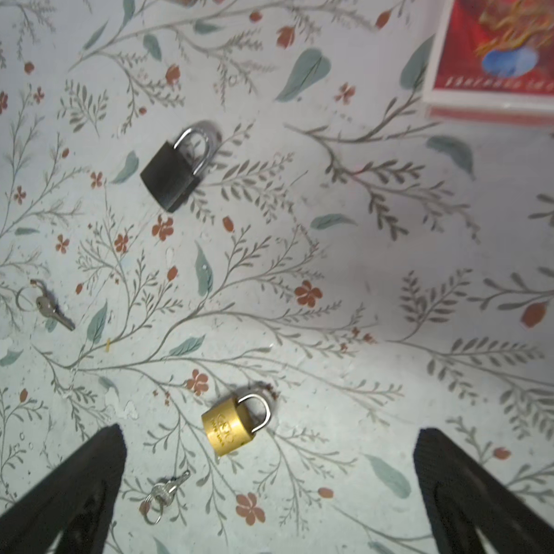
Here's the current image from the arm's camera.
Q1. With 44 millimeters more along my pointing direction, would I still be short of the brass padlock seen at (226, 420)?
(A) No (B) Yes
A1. (B) Yes

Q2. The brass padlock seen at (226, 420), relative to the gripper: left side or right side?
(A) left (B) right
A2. (A) left

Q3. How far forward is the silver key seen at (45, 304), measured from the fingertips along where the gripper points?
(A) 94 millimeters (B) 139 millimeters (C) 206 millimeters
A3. (B) 139 millimeters

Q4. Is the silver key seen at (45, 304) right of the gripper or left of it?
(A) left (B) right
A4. (A) left

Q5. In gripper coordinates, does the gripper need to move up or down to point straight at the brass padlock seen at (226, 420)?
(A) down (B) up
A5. (A) down

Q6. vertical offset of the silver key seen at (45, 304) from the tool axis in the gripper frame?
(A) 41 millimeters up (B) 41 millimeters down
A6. (B) 41 millimeters down

